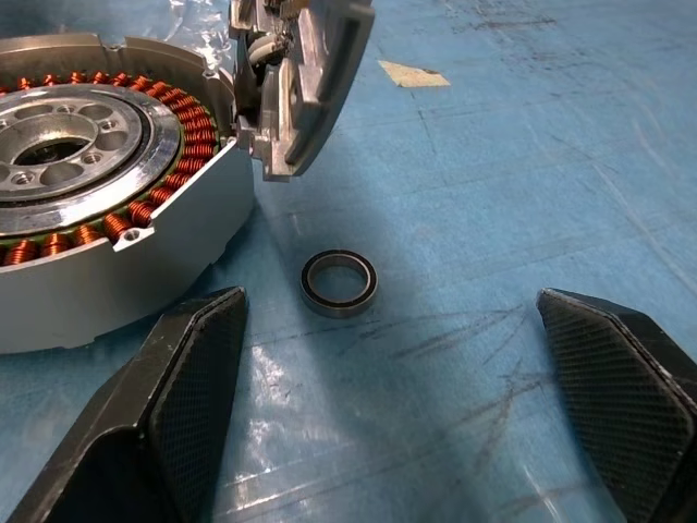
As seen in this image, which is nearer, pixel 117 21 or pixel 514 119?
pixel 514 119

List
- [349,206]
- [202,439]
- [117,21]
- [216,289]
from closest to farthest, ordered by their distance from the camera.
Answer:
1. [202,439]
2. [216,289]
3. [349,206]
4. [117,21]

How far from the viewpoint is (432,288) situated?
117 millimetres

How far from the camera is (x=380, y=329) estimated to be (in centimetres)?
10.8

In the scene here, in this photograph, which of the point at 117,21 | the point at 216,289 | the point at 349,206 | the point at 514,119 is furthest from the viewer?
the point at 117,21

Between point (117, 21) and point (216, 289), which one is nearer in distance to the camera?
point (216, 289)

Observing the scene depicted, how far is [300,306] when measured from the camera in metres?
0.110

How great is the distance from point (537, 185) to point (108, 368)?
14.0cm

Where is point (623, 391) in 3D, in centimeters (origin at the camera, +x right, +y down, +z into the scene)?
(4.6, 2.1, 7.1)

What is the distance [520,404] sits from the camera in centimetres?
9.7

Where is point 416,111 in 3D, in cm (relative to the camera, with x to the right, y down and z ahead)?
(2.9, -6.2, 17.3)

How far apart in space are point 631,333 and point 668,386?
12mm

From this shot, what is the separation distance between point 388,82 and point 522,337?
12.8cm

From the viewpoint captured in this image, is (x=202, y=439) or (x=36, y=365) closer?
(x=202, y=439)

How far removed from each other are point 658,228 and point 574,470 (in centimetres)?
9.1

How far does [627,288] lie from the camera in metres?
0.122

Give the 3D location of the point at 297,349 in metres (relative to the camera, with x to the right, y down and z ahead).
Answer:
(-0.011, 0.020, 0.103)

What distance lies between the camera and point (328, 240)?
0.413 feet

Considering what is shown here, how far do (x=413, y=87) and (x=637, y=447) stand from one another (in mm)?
159

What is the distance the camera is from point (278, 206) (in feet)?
0.439

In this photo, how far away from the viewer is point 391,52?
20.8 cm

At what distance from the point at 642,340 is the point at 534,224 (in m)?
0.070

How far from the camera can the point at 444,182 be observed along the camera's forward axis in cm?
14.6
